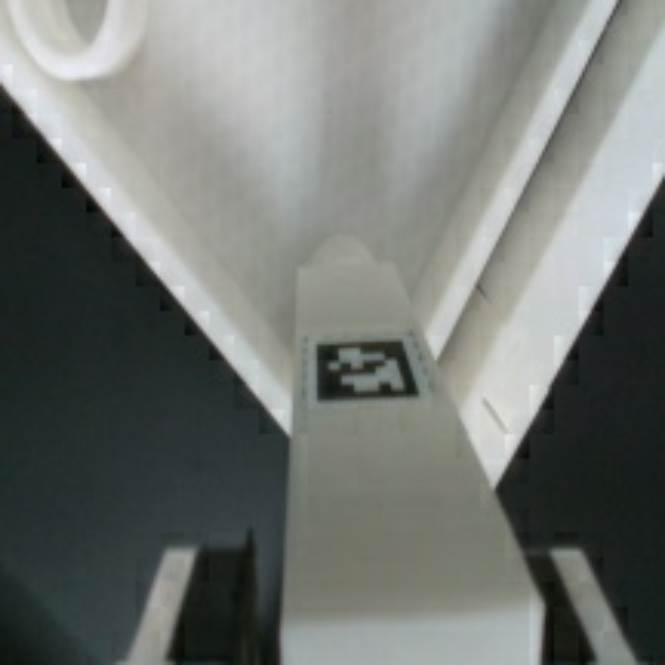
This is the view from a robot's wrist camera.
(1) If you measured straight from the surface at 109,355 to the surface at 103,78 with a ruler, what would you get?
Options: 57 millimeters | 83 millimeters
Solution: 57 millimeters
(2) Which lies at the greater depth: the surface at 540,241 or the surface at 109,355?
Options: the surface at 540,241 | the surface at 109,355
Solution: the surface at 109,355
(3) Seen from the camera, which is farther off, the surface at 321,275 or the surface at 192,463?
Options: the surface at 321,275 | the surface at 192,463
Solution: the surface at 192,463
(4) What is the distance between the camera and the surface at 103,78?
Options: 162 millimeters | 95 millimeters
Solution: 162 millimeters
